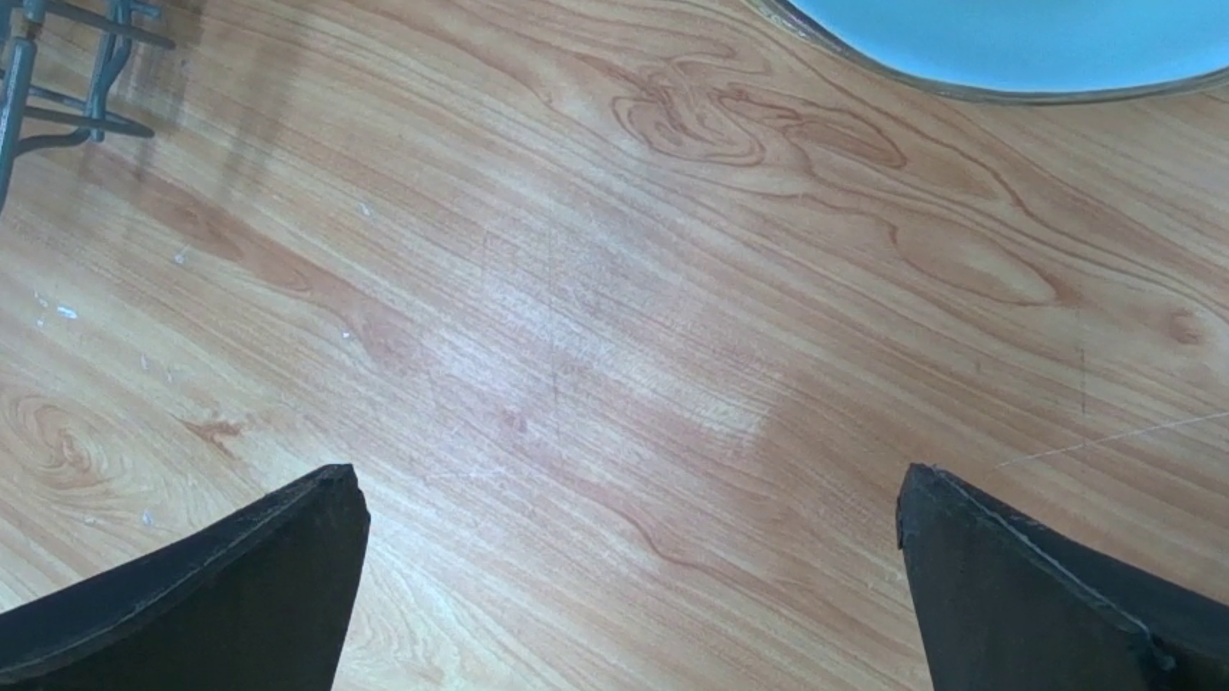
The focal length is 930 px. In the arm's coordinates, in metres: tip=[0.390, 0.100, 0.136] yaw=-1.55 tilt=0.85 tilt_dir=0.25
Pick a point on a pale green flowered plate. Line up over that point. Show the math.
Pale green flowered plate: pixel (1127, 29)
Spot straight below the gripper: (739, 419)
Error right in the picture ≈ 0.090 m
Error up in the picture ≈ 0.089 m
Picture right, in the arm's axes = (cos(yaw), sin(yaw)) = (cos(-1.55), sin(-1.55)) = (0.021, -1.000)
Picture up, in the arm's axes = (-sin(yaw), cos(yaw)) = (1.000, 0.021)
Move = error right · picture right + error up · picture up = 0.090 · (0.021, -1.000) + 0.089 · (1.000, 0.021) = (0.091, -0.088) m
New position = tip + move = (0.390, 0.100) + (0.091, -0.088) = (0.481, 0.012) m
Distance to move = √(0.091² + (-0.088)²) = 0.127 m
Lined up before the move (within 0.02 m)? 0.127 ≥ 0.02, so no
